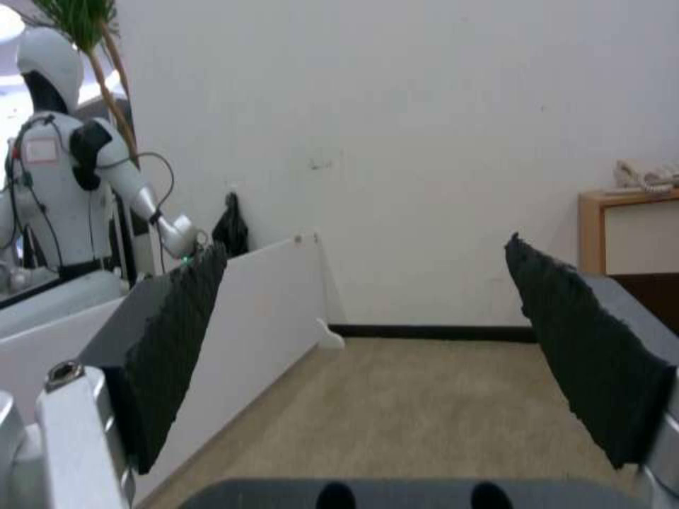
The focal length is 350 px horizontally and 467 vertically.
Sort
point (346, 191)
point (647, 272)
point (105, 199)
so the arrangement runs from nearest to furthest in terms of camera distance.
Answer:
point (647, 272) < point (105, 199) < point (346, 191)

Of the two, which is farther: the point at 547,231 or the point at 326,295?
the point at 326,295

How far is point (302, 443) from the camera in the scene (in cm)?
103.8

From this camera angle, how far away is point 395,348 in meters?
1.502

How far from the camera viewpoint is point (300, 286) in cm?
153.9

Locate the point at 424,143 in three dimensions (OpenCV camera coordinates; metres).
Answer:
(0.353, -0.356, 1.455)

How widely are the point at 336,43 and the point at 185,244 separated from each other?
37.41 inches

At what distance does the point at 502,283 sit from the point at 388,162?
1.995ft

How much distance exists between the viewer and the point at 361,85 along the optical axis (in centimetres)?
154.0

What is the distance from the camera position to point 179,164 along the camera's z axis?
2.057 metres

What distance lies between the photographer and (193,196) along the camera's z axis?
2.042m

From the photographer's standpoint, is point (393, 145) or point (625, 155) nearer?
point (625, 155)

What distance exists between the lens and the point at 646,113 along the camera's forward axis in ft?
3.735

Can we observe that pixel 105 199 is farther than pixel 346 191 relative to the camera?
No

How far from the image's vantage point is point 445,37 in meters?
1.374

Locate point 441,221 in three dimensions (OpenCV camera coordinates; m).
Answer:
(0.428, -0.107, 1.456)

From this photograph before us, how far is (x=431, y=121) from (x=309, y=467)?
3.579ft

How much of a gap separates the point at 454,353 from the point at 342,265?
59.3cm

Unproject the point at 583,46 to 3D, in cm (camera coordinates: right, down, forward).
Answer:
(84.5, -54.5, 118.7)

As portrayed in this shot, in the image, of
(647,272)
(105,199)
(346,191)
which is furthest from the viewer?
(346,191)

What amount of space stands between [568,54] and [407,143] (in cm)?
60.9

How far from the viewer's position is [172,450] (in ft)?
3.145

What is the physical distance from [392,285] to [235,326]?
71.6cm
